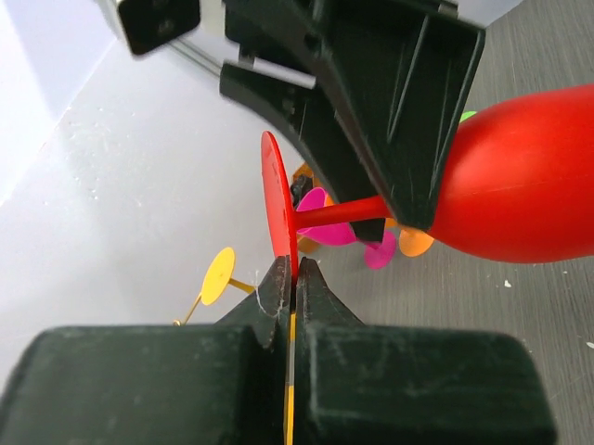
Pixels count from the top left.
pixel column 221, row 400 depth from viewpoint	3.1cm
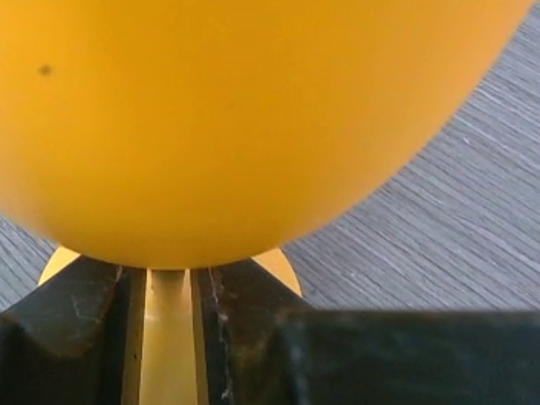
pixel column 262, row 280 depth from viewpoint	9.6cm
